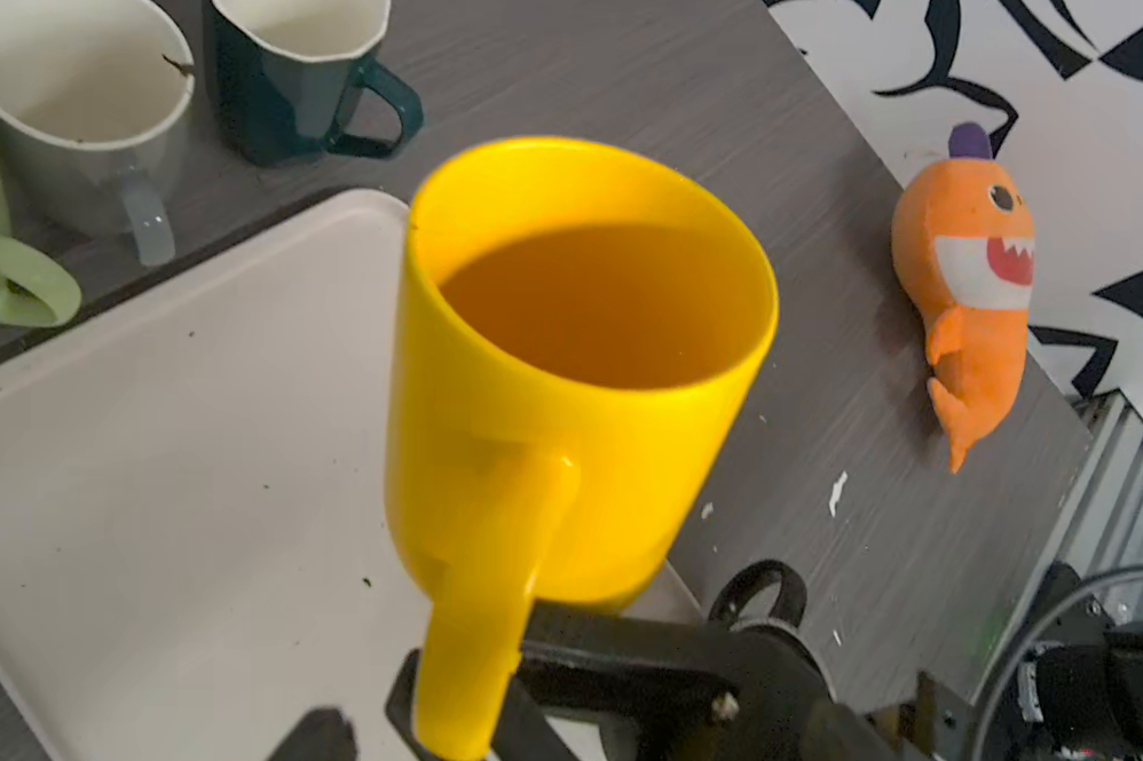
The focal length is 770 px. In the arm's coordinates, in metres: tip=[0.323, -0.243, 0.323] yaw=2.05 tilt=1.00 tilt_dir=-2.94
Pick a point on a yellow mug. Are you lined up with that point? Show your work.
Yellow mug: at (608, 429)
Going straight down, the gripper lands at: (442, 756)
Offset right in the picture ≈ 0.017 m
Offset up in the picture ≈ 0.048 m
Picture right, in the arm's axes = (cos(yaw), sin(yaw)) = (cos(2.05), sin(2.05)) = (-0.461, 0.887)
Picture up, in the arm's axes = (-sin(yaw), cos(yaw)) = (-0.887, -0.461)
Move = offset right × picture right + offset up × picture up = 0.017 × (-0.461, 0.887) + 0.048 × (-0.887, -0.461) = (-0.050, -0.007) m
Target = tip + move = (0.323, -0.243) + (-0.050, -0.007) = (0.273, -0.250) m
Length of the move = √((-0.050)² + (-0.007)²) = 0.050 m
Lined up (within 0.02 m)? 0.050 ≥ 0.02, so no
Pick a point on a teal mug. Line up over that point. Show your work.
Teal mug: at (296, 10)
Going straight down, the gripper lands at: (442, 756)
Offset right in the picture ≈ -0.057 m
Offset up in the picture ≈ 0.326 m
Picture right, in the arm's axes = (cos(yaw), sin(yaw)) = (cos(2.05), sin(2.05)) = (-0.461, 0.887)
Picture up, in the arm's axes = (-sin(yaw), cos(yaw)) = (-0.887, -0.461)
Move = offset right × picture right + offset up × picture up = -0.057 × (-0.461, 0.887) + 0.326 × (-0.887, -0.461) = (-0.263, -0.201) m
Target = tip + move = (0.323, -0.243) + (-0.263, -0.201) = (0.060, -0.444) m
Length of the move = √((-0.263)² + (-0.201)²) = 0.331 m
Lined up already (within 0.02 m)? 0.331 ≥ 0.02, so no
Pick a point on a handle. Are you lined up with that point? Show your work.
Handle: at (372, 72)
Going straight down, the gripper lands at: (442, 756)
Offset right in the picture ≈ -0.016 m
Offset up in the picture ≈ 0.279 m
Picture right, in the arm's axes = (cos(yaw), sin(yaw)) = (cos(2.05), sin(2.05)) = (-0.461, 0.887)
Picture up, in the arm's axes = (-sin(yaw), cos(yaw)) = (-0.887, -0.461)
Move = offset right × picture right + offset up × picture up = -0.016 × (-0.461, 0.887) + 0.279 × (-0.887, -0.461) = (-0.240, -0.143) m
Target = tip + move = (0.323, -0.243) + (-0.240, -0.143) = (0.083, -0.386) m
Length of the move = √((-0.240)² + (-0.143)²) = 0.279 m
Lined up (within 0.02 m)? 0.279 ≥ 0.02, so no
